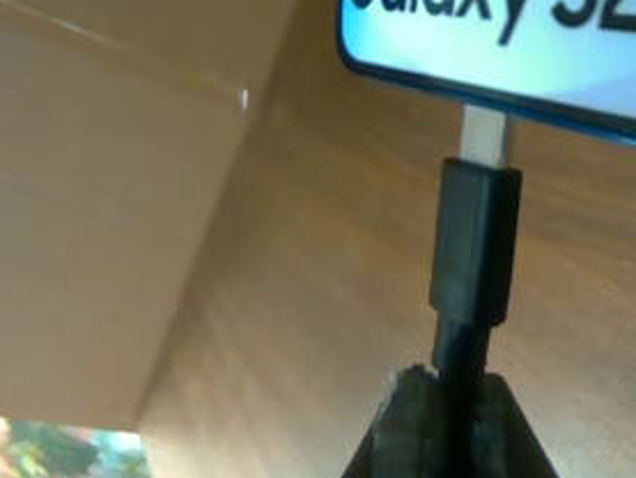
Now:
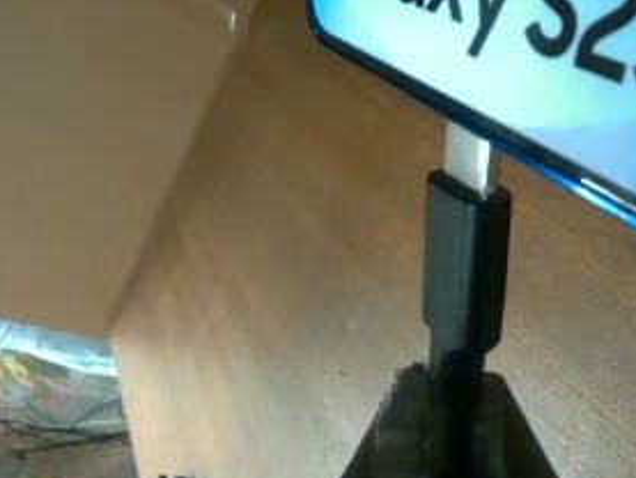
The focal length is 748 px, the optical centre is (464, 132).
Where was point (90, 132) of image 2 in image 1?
[108, 221]
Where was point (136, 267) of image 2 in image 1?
[161, 356]
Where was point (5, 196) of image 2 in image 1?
[26, 293]
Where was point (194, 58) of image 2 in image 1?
[208, 139]
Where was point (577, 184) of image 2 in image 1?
moved
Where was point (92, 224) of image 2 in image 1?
[115, 314]
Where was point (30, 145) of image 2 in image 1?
[49, 240]
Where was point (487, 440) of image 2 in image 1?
on the gripper
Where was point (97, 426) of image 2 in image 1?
out of view
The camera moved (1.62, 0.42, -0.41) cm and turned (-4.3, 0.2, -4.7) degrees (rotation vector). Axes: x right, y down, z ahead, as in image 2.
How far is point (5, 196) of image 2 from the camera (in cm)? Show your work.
Match in image 1: (26, 293)
Lens distortion: small
With the camera's turn undone = (26, 293) rotated by (4.3, -0.2, 4.7) degrees = (18, 199)
Shift in x = 18 − 5 = 13 px
Pixels from centre = 18 − 464 = -446 px
Depth = (focal length × move right − pixels from centre × move ahead) ÷ shift = (748 × 1.62 − (-446) × (-0.41)) ÷ 13 = (1211.76 − 182.86) ÷ 13 = 1028.9 ÷ 13 = 79.1 cm
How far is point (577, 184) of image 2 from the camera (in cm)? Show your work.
Match in image 1: it moved, so can't triangulate
Depth ≈ 6.2 cm
